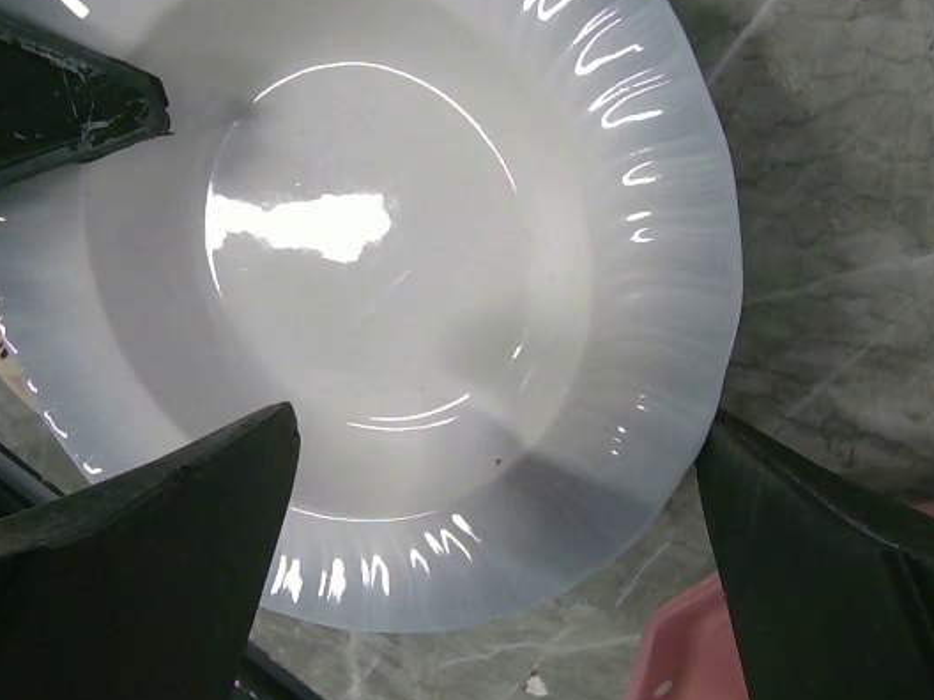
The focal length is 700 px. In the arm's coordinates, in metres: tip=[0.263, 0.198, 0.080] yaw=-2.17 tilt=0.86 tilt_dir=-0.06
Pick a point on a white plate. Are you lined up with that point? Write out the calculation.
White plate: pixel (434, 216)
Spot straight below the gripper: (529, 407)
Offset right in the picture: about -0.035 m
Offset up in the picture: about 0.045 m
Picture right, in the arm's axes = (cos(yaw), sin(yaw)) = (cos(-2.17), sin(-2.17)) = (-0.564, -0.826)
Picture up, in the arm's axes = (-sin(yaw), cos(yaw)) = (0.826, -0.564)
Move = offset right * picture right + offset up * picture up = -0.035 * (-0.564, -0.826) + 0.045 * (0.826, -0.564) = (0.057, 0.004) m
New position = tip + move = (0.263, 0.198) + (0.057, 0.004) = (0.320, 0.202) m
Distance to move = sqrt(0.057^2 + 0.004^2) = 0.057 m
Lined up (within 0.02 m)? 0.057 >= 0.02, so no
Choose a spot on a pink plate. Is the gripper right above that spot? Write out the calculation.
Pink plate: pixel (689, 690)
Spot straight below the gripper: (529, 407)
Offset right in the picture: about 0.027 m
Offset up in the picture: about -0.092 m
Picture right, in the arm's axes = (cos(yaw), sin(yaw)) = (cos(-2.17), sin(-2.17)) = (-0.564, -0.826)
Picture up, in the arm's axes = (-sin(yaw), cos(yaw)) = (0.826, -0.564)
Move = offset right * picture right + offset up * picture up = 0.027 * (-0.564, -0.826) + (-0.092) * (0.826, -0.564) = (-0.091, 0.030) m
New position = tip + move = (0.263, 0.198) + (-0.091, 0.030) = (0.172, 0.228) m
Distance to move = sqrt((-0.091)^2 + 0.030^2) = 0.096 m
Lined up (within 0.02 m)? 0.096 >= 0.02, so no
